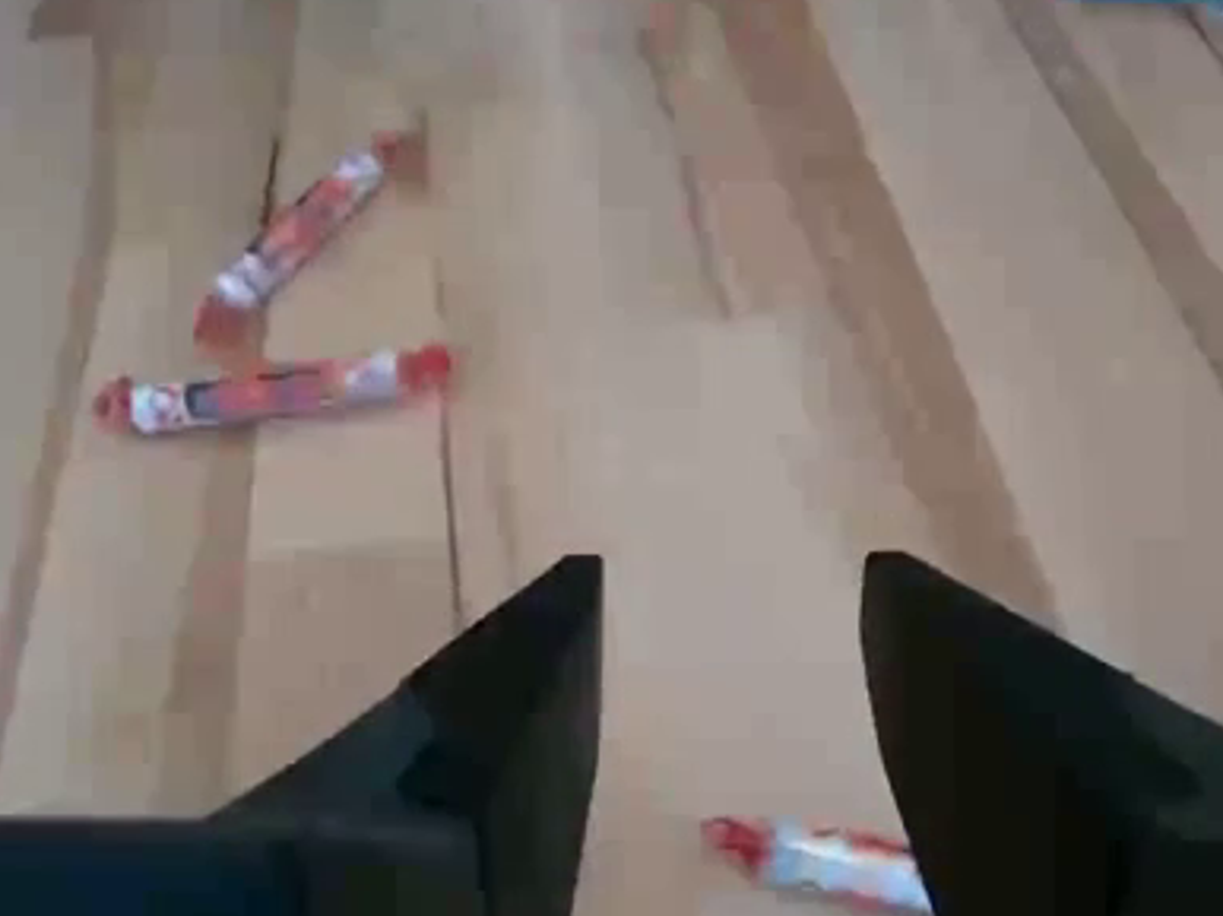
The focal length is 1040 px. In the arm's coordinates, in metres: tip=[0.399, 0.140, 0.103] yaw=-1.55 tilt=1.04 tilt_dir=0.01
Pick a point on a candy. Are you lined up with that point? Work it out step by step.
Candy: at (834, 863)
Going straight down, the gripper lands at: (694, 881)
Offset right in the picture ≈ 0.025 m
Offset up in the picture ≈ 0.001 m
Picture right, in the arm's axes = (cos(yaw), sin(yaw)) = (cos(-1.55), sin(-1.55)) = (0.021, -1.000)
Picture up, in the arm's axes = (-sin(yaw), cos(yaw)) = (1.000, 0.021)
Move = offset right × picture right + offset up × picture up = 0.025 × (0.021, -1.000) + 0.001 × (1.000, 0.021) = (0.002, -0.025) m
Goal = tip + move = (0.399, 0.140) + (0.002, -0.025) = (0.401, 0.115) m
Length of the move = √(0.002² + (-0.025)²) = 0.025 m
Lined up (within 0.02 m)? 0.025 ≥ 0.02, so no
